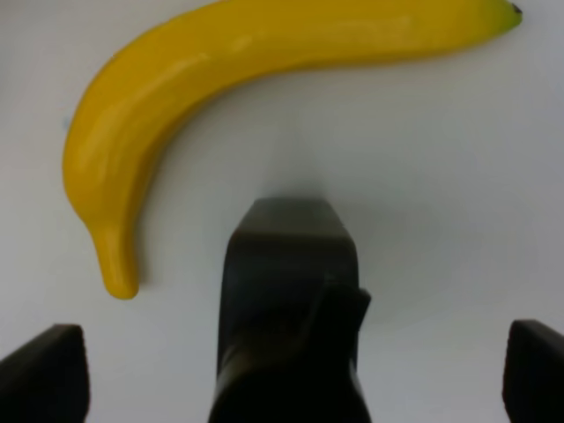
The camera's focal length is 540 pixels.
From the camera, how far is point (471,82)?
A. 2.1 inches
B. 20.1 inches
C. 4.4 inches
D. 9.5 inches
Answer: D. 9.5 inches
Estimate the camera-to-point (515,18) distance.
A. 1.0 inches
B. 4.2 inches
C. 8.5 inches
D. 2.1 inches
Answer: C. 8.5 inches
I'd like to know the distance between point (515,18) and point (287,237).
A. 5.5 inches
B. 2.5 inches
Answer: A. 5.5 inches
